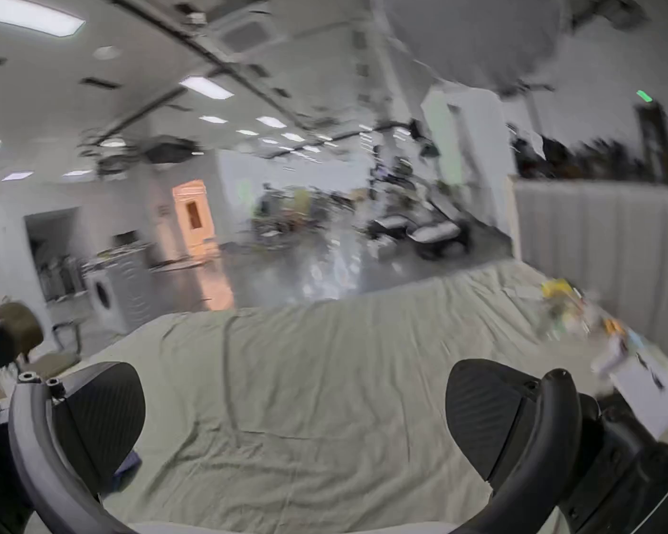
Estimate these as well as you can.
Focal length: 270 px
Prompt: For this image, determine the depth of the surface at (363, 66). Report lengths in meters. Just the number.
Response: 6.43

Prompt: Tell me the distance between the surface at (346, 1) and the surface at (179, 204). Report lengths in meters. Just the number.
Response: 7.18

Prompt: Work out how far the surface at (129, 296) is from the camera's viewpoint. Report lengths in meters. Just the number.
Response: 2.29

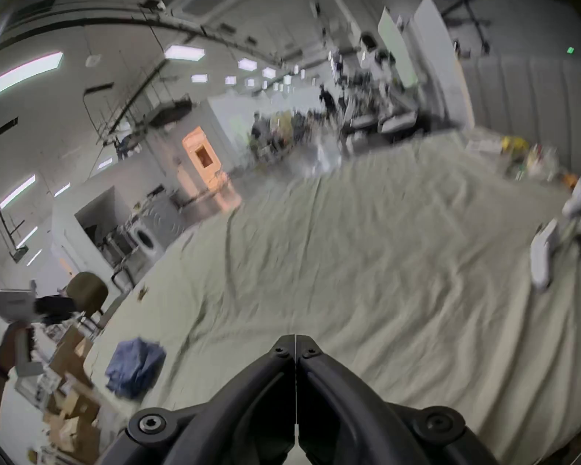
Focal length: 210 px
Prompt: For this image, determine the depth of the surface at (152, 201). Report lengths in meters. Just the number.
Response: 2.42

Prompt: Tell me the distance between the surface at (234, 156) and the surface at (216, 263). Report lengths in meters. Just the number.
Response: 7.19

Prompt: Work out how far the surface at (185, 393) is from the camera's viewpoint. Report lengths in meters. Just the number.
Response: 0.29

